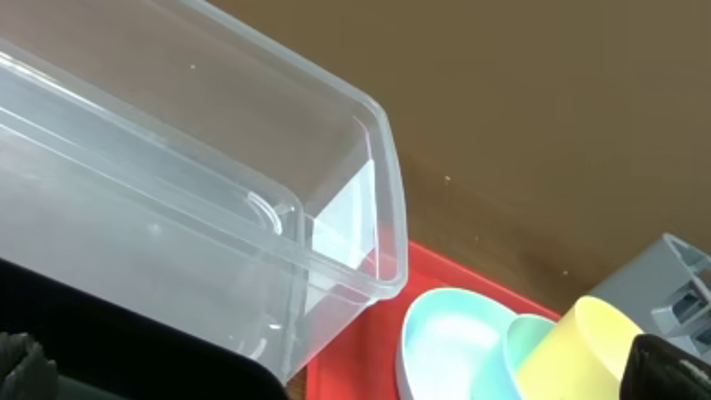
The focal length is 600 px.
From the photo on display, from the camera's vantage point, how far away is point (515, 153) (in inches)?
26.49

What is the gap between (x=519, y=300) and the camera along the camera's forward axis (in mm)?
483

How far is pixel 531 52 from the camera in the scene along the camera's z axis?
0.605 metres

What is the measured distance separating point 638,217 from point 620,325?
0.414 metres

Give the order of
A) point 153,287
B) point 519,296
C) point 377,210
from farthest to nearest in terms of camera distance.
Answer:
1. point 519,296
2. point 377,210
3. point 153,287

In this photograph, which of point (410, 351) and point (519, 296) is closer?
point (410, 351)

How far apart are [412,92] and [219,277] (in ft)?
1.341

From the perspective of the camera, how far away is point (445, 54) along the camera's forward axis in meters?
0.603

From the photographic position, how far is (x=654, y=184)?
70.2cm

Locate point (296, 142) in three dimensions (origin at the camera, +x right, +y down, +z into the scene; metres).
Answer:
(-0.040, -0.039, 0.397)

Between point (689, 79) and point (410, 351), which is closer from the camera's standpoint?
point (410, 351)

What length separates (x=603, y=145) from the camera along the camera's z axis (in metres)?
0.671

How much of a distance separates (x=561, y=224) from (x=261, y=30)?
42.0 centimetres

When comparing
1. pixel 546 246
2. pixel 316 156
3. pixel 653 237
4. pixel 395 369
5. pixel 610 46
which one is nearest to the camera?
pixel 395 369

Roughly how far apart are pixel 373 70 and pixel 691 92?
0.340 metres

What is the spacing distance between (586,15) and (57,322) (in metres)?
0.544

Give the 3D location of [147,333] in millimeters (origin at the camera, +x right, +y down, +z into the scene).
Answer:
(-82, 52, 237)

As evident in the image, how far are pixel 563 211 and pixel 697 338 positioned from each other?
9.78 inches

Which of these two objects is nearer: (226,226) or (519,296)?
(226,226)

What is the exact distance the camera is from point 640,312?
21.47 inches

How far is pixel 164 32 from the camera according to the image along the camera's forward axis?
1.161ft

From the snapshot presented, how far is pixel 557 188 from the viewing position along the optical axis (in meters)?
0.702

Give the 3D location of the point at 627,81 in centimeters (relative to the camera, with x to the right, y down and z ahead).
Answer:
(28.6, -12.5, 62.6)
